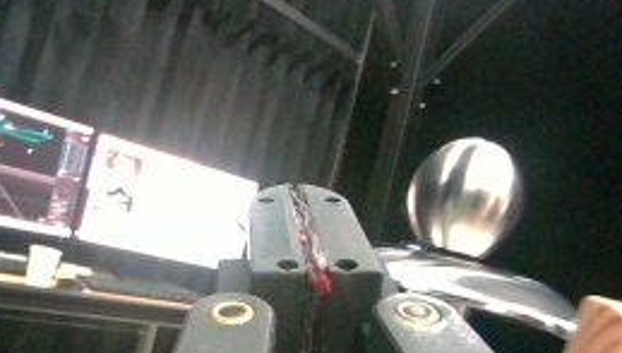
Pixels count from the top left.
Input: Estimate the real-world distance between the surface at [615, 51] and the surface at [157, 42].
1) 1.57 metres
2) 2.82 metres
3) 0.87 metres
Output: 1
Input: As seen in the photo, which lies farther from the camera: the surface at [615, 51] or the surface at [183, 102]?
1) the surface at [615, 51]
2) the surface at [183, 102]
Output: 2
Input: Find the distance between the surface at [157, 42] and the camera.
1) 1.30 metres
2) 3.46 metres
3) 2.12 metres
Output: 3
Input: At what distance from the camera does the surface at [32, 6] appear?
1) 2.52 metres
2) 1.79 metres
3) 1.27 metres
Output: 2
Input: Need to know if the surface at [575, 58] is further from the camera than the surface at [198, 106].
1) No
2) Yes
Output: 1
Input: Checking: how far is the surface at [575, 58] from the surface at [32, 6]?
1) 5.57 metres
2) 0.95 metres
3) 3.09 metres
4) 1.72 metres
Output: 4
